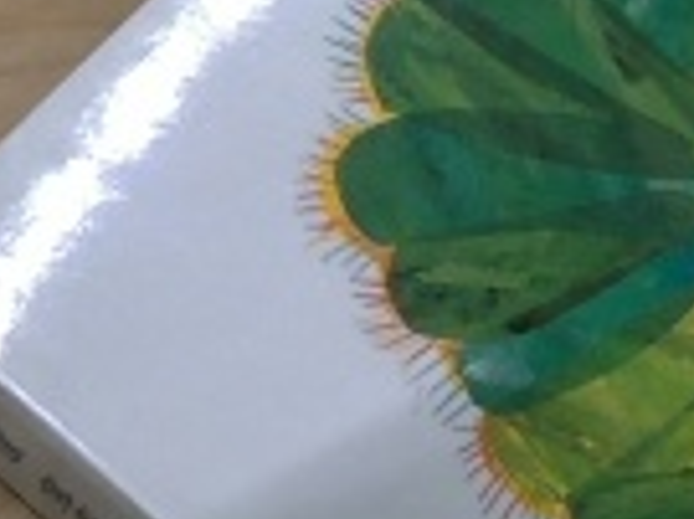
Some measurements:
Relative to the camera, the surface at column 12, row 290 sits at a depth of 101 millimetres.
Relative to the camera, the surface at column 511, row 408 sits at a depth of 114 millimetres.
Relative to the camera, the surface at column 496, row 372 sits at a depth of 116 millimetres.
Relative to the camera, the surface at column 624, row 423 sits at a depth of 118 millimetres.
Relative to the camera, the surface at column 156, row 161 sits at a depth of 113 millimetres.
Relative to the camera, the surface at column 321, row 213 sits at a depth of 118 millimetres.
